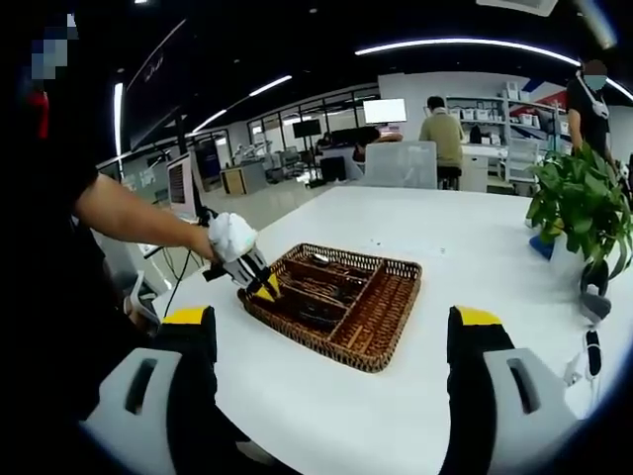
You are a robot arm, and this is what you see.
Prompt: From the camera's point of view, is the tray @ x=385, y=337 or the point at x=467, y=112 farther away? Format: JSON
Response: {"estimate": "point at x=467, y=112"}

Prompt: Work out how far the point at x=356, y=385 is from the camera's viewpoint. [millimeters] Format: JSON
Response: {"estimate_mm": 246}

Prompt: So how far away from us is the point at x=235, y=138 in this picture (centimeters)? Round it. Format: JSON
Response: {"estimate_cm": 581}

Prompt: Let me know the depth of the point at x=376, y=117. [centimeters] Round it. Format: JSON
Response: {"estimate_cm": 293}

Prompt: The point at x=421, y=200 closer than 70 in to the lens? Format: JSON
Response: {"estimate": true}

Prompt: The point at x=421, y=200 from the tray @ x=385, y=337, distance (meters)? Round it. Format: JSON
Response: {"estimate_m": 0.73}

